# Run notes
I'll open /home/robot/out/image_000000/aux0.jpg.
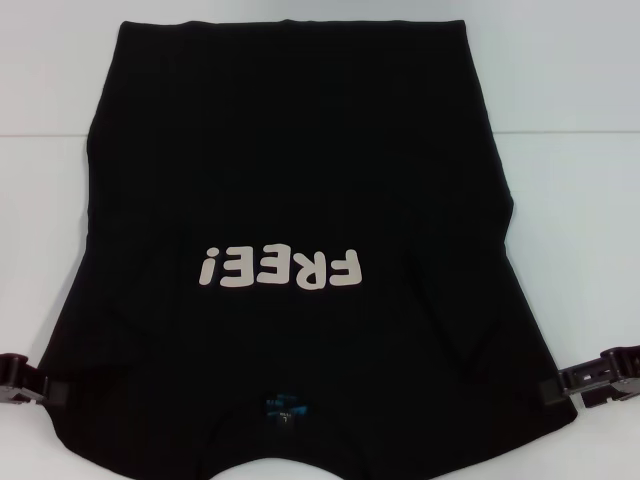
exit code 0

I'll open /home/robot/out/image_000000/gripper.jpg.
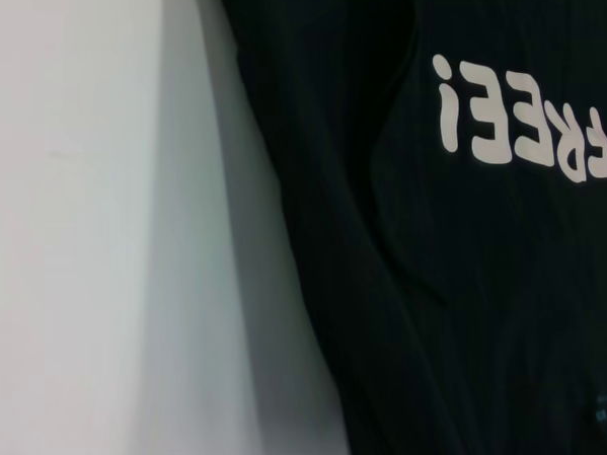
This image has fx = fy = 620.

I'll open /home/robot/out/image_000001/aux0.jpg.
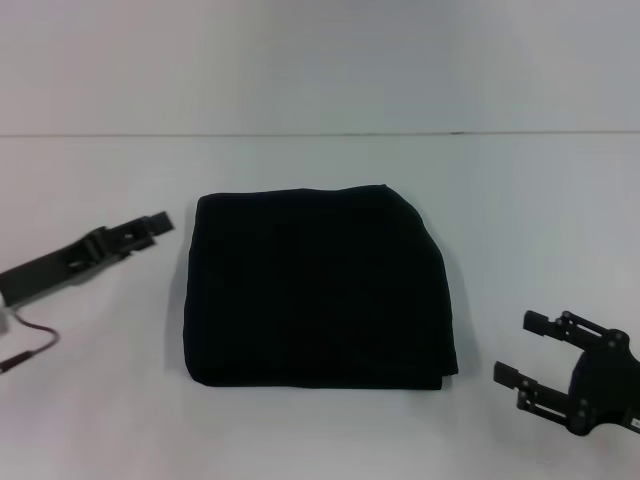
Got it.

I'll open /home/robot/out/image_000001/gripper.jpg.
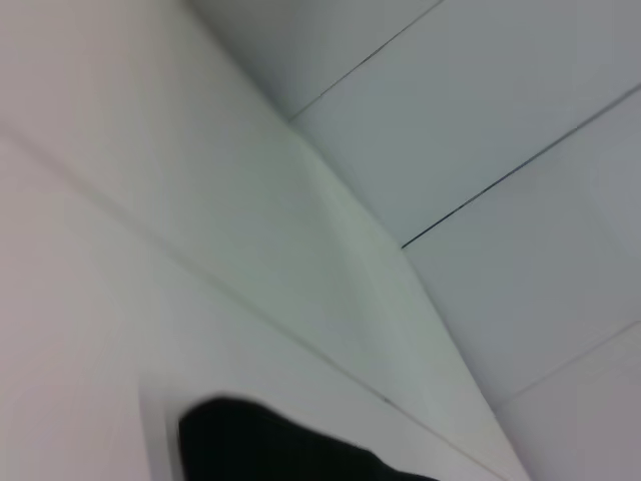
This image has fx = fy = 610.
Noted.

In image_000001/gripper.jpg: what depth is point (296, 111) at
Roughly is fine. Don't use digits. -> one hundred three centimetres
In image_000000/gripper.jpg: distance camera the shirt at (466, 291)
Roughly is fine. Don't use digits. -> twenty-seven centimetres
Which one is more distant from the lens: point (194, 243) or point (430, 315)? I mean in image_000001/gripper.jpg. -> point (430, 315)
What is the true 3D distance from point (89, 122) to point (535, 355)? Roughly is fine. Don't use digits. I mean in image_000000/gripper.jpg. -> twenty-two centimetres
